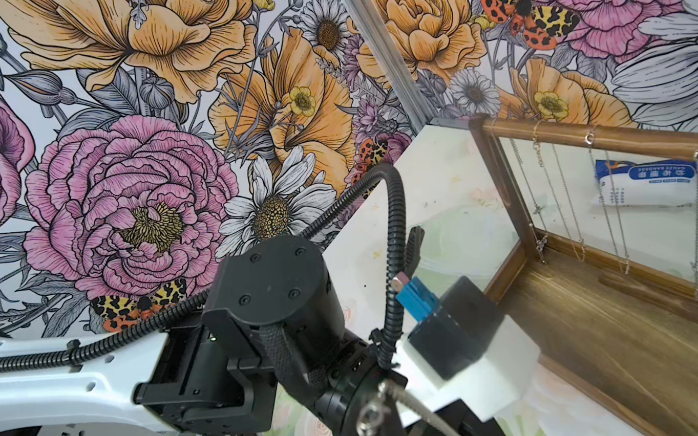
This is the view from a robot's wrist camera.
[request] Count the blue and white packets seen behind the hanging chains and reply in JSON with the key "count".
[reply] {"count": 1}
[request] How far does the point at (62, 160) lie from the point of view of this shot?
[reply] 58.7 centimeters
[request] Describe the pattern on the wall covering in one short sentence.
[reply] It has large pink, orange and white flowers with grey leaves and black outlines.
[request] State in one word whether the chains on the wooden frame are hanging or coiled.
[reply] Hanging
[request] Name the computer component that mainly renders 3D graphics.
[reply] The graphics card (GPU)
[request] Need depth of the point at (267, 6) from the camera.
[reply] 67.2 centimeters
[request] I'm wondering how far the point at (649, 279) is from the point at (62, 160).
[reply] 84.7 centimeters
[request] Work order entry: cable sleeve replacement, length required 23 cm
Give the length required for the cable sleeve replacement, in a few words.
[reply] 23 cm
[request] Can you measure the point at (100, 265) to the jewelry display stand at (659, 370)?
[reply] 84.0 centimeters
